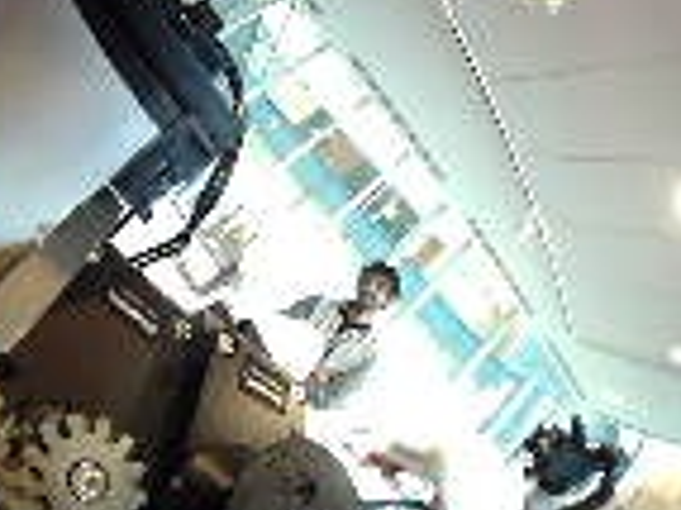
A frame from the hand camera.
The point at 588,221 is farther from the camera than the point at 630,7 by 4.0 ft.
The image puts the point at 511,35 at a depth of 5.1 ft.
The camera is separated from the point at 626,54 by 3.9 ft.
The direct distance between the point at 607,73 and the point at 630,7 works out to 1.2 ft.
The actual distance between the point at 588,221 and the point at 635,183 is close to 1.8 ft.
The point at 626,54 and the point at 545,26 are 1.4 ft apart.
